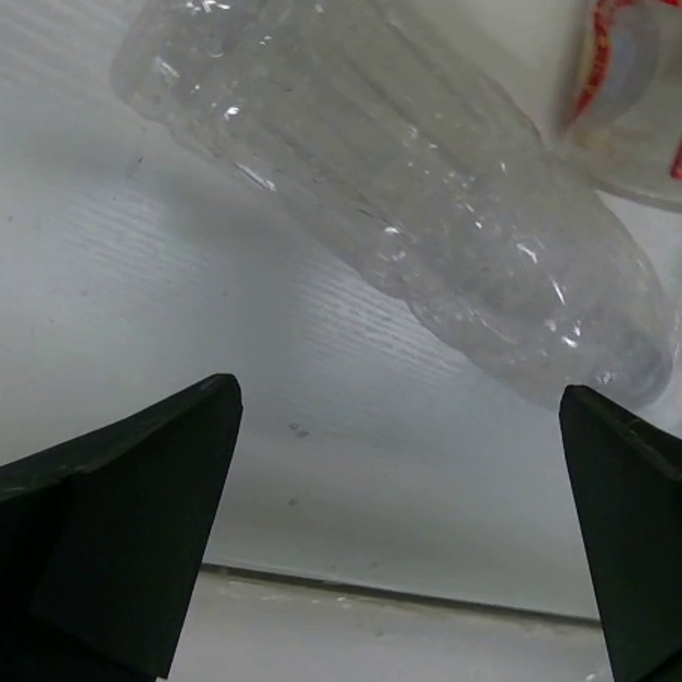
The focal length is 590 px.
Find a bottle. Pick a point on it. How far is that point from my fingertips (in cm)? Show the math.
Where the fingertips would meet: at (396, 393), depth ≈ 14.9 cm
Bottle: at (295, 72), depth ≈ 16.9 cm
Ahead = object depth - fingertip depth = 16.9 - 14.9 = 2.0 cm
Right of the fingertips ≈ -3.0 cm
Down from the fingertips ≈ -9.0 cm
Total distance = sqrt(ahead^2 + right^2 + down^2) = sqrt(2.0^2 + (-3.0)^2 + (-9.0)^2) = 9.7 cm
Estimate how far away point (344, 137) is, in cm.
18.2
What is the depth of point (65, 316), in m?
0.19
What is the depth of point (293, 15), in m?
0.16
